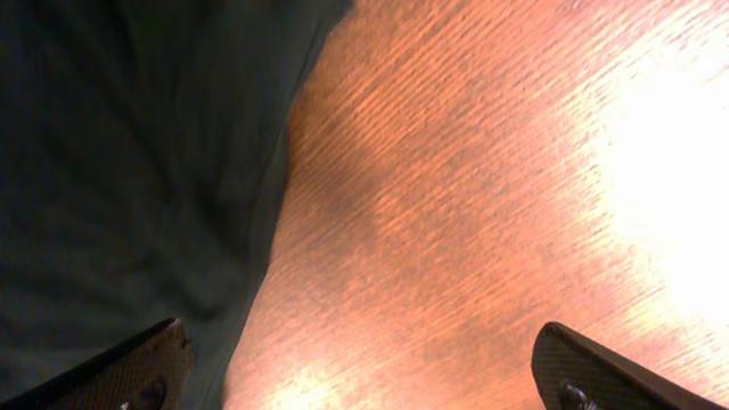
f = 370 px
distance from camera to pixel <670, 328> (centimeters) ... 16.4
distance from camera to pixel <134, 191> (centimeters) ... 18.3
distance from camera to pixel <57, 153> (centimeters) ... 18.1
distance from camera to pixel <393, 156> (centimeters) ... 15.7
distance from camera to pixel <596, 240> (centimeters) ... 15.5
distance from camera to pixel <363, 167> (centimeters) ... 16.1
